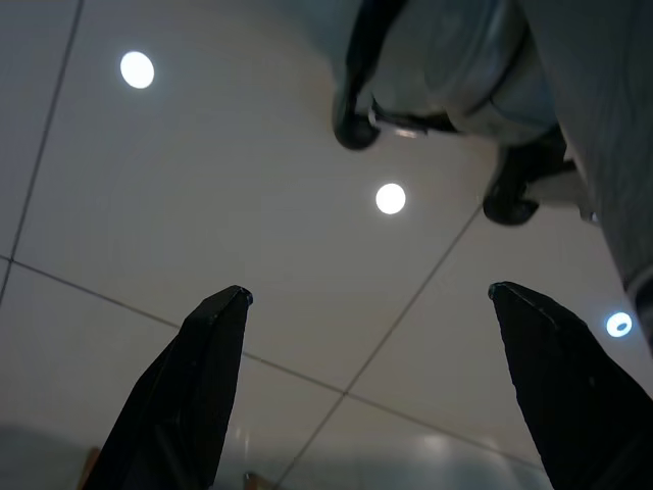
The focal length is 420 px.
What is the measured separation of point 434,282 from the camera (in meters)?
0.648

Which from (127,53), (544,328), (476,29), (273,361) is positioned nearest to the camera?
(544,328)

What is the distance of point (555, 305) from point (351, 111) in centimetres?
45.5

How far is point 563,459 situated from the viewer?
0.078 meters

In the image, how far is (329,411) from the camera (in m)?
0.717

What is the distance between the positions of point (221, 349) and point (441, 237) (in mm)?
584

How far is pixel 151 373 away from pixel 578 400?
7.7 cm

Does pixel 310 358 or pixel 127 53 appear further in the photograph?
pixel 310 358

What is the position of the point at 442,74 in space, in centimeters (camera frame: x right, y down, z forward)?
(4.9, -7.5, 18.3)

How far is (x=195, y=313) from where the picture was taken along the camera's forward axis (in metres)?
0.090

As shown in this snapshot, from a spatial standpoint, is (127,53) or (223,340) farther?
(127,53)

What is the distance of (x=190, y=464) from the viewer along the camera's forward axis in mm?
71

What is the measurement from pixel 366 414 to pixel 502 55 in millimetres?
687

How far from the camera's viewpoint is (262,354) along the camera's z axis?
2.258 feet

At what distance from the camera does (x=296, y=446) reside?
72.3 cm

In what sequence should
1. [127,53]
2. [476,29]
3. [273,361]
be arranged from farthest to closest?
[273,361], [127,53], [476,29]

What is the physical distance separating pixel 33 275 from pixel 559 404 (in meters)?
0.703

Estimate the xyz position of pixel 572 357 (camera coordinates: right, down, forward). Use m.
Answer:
(0.045, 0.021, 0.077)

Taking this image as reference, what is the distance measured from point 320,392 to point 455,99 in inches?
23.80

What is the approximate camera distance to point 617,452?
67mm

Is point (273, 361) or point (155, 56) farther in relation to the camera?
point (273, 361)

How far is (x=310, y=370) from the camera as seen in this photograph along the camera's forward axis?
2.308 ft

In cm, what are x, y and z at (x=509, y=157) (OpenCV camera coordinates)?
(24.0, -11.7, 55.8)
